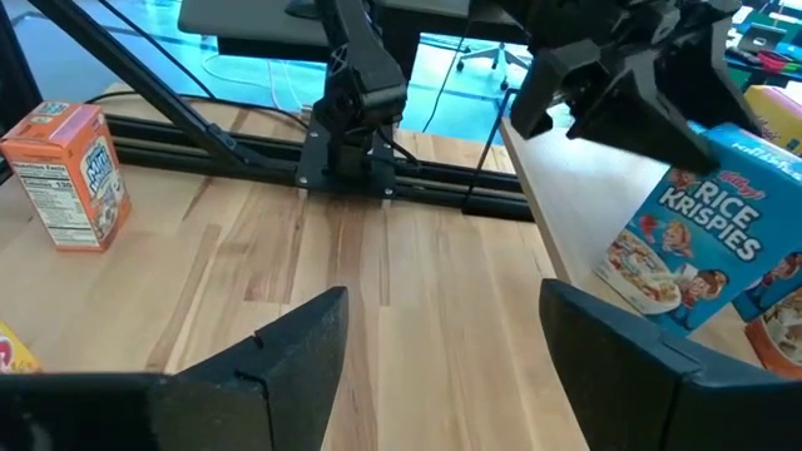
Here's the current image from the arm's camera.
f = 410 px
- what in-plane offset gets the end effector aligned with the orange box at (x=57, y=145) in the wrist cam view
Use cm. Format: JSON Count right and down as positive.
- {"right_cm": -28.8, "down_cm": -0.2}
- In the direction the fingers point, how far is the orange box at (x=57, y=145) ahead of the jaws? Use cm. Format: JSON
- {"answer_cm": 22.1}
